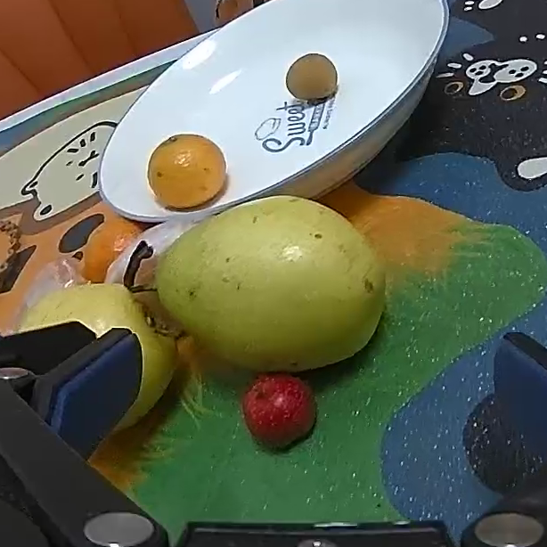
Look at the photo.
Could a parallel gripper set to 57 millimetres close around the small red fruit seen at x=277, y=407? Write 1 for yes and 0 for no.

1

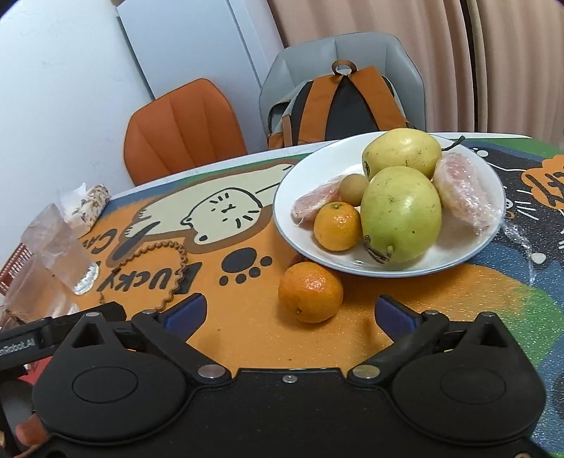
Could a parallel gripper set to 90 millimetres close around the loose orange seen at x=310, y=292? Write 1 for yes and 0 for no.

1

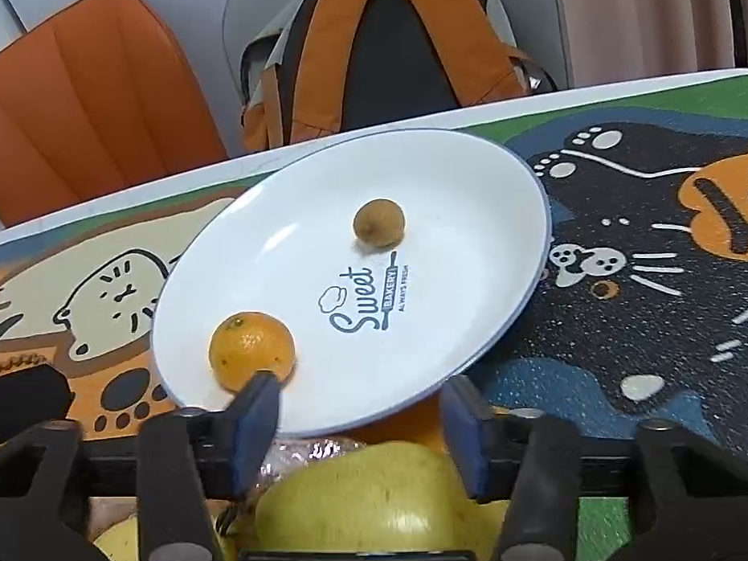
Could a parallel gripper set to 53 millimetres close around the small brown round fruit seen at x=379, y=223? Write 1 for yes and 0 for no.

1

